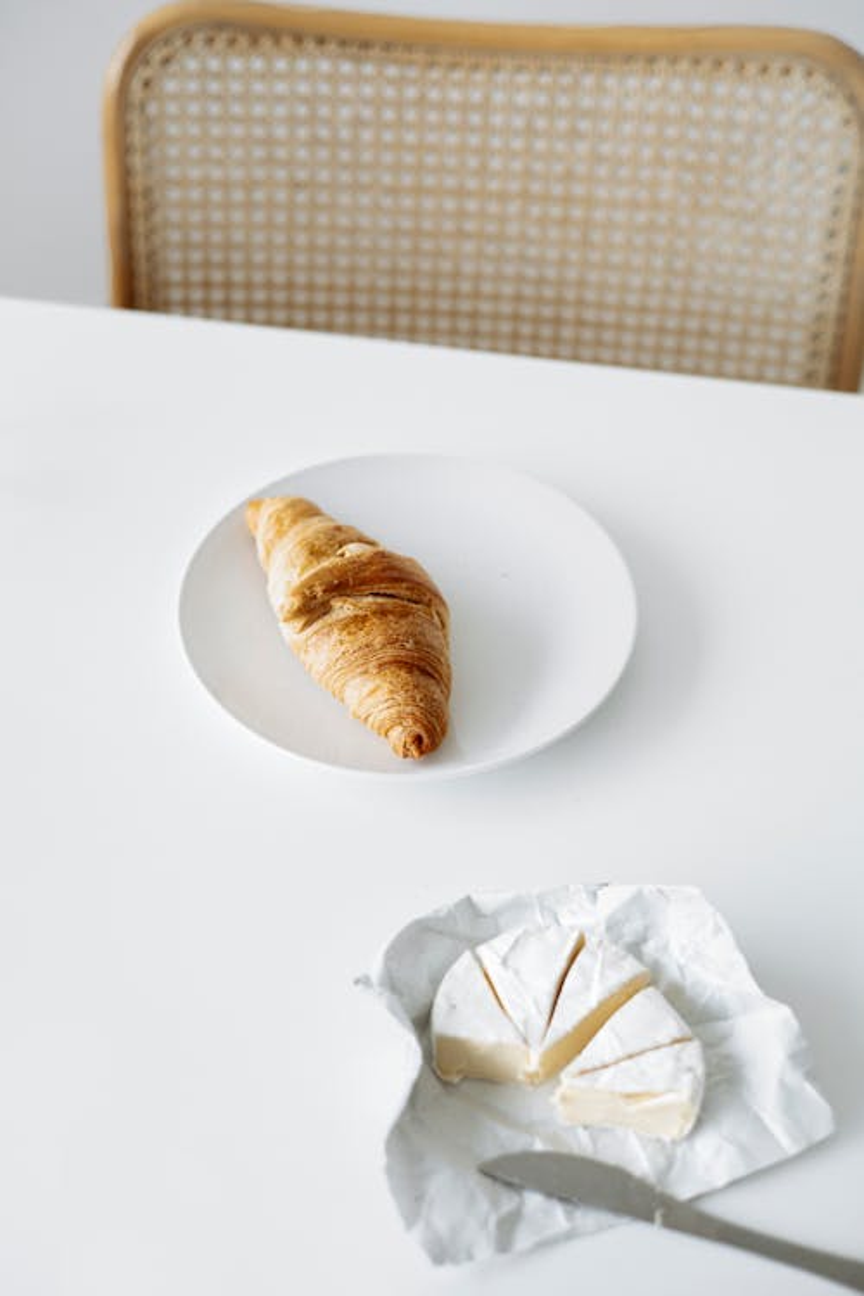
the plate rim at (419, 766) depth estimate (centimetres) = 106
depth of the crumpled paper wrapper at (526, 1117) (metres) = 0.93
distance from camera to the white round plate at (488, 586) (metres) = 1.19
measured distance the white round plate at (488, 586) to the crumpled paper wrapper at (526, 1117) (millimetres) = 339
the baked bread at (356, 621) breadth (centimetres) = 7
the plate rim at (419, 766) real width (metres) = 0.21
